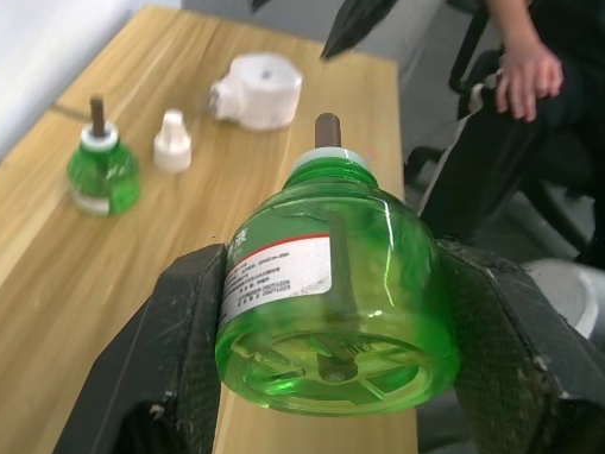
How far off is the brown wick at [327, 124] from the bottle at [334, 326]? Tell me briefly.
The Euclidean distance from the bottle at [334, 326] to the brown wick at [327, 124] measures 66 millimetres.
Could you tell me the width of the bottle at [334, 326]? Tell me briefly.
To grasp the bottle at [334, 326], the gripper must open about 39 millimetres.
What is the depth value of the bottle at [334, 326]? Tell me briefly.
The camera sees the bottle at [334, 326] at a depth of 69 millimetres.
